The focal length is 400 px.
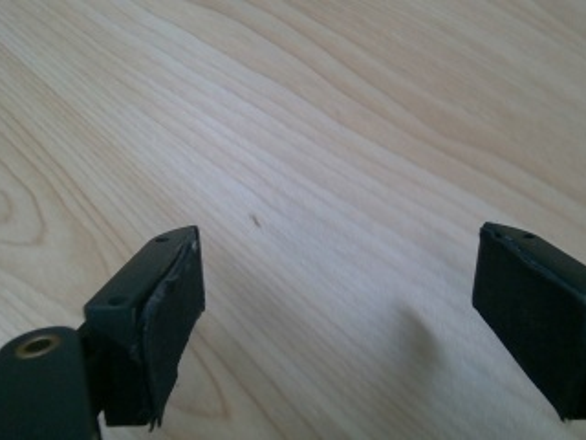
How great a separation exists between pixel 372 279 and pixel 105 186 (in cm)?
9.2

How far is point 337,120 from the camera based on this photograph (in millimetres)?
152

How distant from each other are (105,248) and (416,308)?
0.10 meters

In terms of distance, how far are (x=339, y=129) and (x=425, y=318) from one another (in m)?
0.07

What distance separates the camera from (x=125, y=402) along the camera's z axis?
0.219 ft

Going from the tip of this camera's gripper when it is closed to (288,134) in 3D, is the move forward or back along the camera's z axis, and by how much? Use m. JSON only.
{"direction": "forward", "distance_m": 0.035}

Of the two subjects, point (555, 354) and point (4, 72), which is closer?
point (555, 354)

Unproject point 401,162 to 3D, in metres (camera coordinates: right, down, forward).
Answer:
(0.040, -0.021, 0.144)

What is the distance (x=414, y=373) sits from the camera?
11.1cm

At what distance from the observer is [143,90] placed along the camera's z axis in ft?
0.50

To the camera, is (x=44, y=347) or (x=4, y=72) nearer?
(x=44, y=347)

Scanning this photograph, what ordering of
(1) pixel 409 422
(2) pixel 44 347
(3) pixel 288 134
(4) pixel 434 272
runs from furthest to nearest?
1. (3) pixel 288 134
2. (4) pixel 434 272
3. (1) pixel 409 422
4. (2) pixel 44 347

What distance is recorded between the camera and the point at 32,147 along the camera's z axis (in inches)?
5.46

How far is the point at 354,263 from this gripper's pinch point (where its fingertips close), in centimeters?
1.7

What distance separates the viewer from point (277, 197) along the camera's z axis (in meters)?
0.14

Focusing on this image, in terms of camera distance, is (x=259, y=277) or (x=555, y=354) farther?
(x=259, y=277)

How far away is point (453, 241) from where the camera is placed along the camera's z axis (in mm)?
131

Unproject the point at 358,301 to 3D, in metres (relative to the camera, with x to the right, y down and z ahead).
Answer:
(0.020, 0.025, 0.120)

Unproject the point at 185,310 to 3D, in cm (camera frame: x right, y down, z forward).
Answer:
(-2.2, 1.9, 8.2)

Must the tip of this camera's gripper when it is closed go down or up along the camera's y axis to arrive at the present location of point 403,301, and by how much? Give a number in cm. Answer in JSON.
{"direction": "down", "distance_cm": 1.9}

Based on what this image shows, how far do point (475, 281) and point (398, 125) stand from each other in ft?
0.25

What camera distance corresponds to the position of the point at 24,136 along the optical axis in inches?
5.54

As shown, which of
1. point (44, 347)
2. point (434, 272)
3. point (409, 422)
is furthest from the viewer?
point (434, 272)

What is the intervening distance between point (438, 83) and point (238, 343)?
13.0cm

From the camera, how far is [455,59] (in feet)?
0.56

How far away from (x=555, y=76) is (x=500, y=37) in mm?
30

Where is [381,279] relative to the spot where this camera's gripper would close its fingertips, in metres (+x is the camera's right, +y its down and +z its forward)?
(0.015, 0.012, 0.012)
